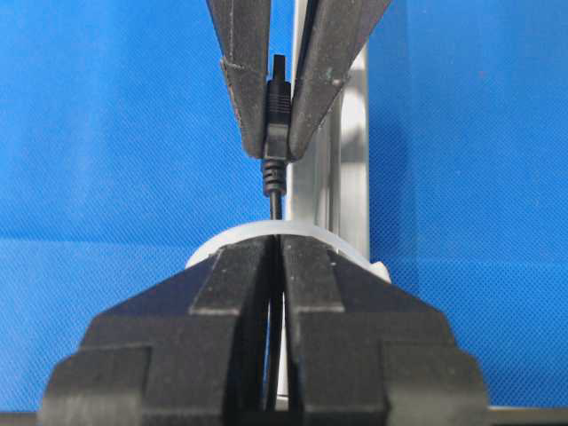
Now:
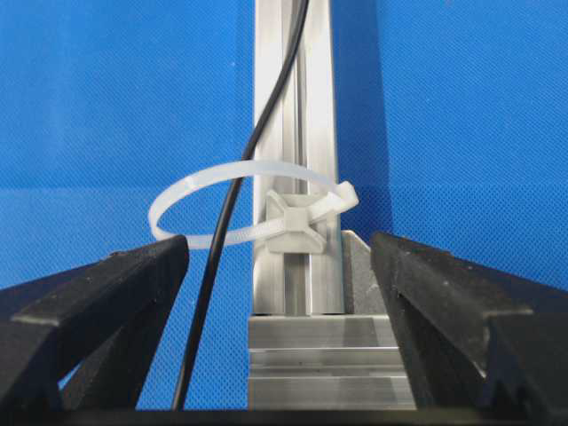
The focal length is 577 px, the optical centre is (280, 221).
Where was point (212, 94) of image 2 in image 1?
[241, 153]
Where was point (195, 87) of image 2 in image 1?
[224, 145]
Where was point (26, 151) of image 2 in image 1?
[50, 201]
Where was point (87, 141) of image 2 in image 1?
[112, 194]
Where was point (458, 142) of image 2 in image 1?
[488, 218]
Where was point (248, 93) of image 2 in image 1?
hidden
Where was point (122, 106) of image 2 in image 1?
[149, 160]
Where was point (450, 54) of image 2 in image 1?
[481, 126]
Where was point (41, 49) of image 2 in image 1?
[70, 96]
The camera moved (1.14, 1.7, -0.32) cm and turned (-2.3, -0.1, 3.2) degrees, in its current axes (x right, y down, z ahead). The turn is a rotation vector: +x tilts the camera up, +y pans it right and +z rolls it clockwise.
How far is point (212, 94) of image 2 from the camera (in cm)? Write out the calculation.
Match in image 1: (241, 153)
Lens distortion: small
Without the rotation = (241, 153) rotated by (2.3, 0.1, -3.2) degrees = (237, 132)
Shift in y = 132 - 94 = 38 px
Pixels from centre = 132 - 221 = -89 px
Depth = (focal length × move down - pixels from centre × move ahead) / shift = (577 × 1.7 - (-89) × (-0.32)) / 38 = (980.9 - 28.48) / 38 = 952.42 / 38 = 25.1 cm
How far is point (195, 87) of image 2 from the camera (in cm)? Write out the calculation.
Match in image 1: (224, 145)
Lens distortion: small
Without the rotation = (224, 145) rotated by (2.3, 0.1, -3.2) degrees = (220, 125)
Shift in y = 125 - 87 = 38 px
Pixels from centre = 125 - 221 = -96 px
Depth = (focal length × move down - pixels from centre × move ahead) / shift = (577 × 1.7 - (-96) × (-0.32)) / 38 = (980.9 - 30.72) / 38 = 950.18 / 38 = 25.0 cm
